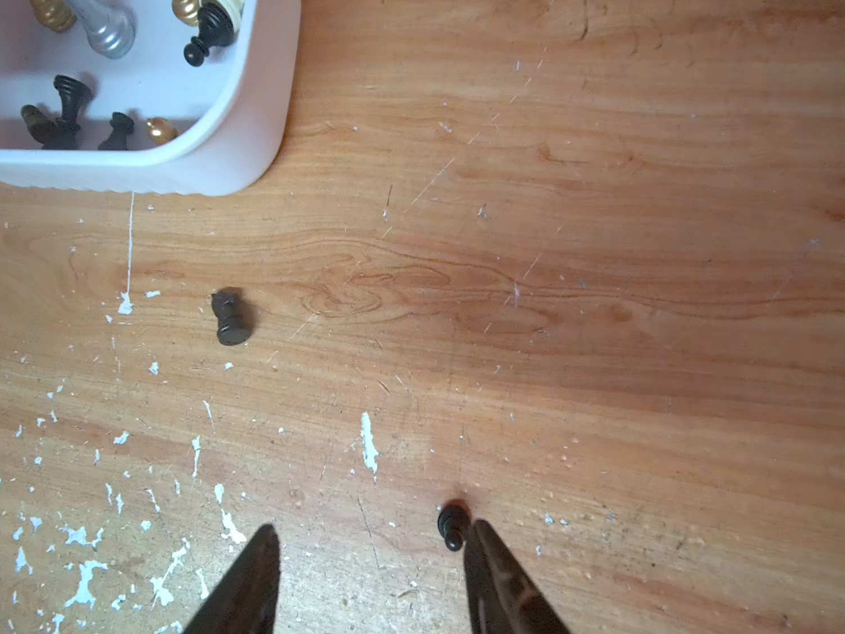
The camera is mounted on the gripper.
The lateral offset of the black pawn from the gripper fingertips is 35 mm to the right.
